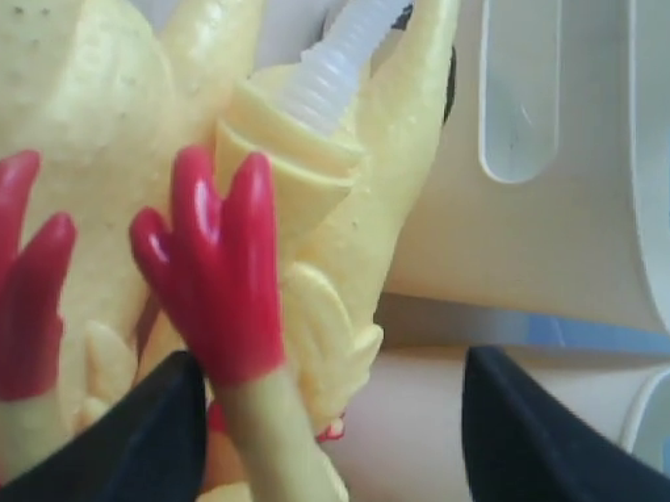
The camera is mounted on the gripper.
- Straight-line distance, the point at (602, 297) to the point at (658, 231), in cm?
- Around 22.6 centimeters.
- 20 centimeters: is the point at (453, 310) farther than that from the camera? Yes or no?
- Yes.
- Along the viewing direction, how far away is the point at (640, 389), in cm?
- Around 20.2 centimeters.
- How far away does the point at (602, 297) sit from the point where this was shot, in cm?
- Around 21.2 centimeters.
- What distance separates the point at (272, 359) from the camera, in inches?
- Around 4.4 inches.
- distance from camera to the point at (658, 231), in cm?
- Around 40.5 centimeters.
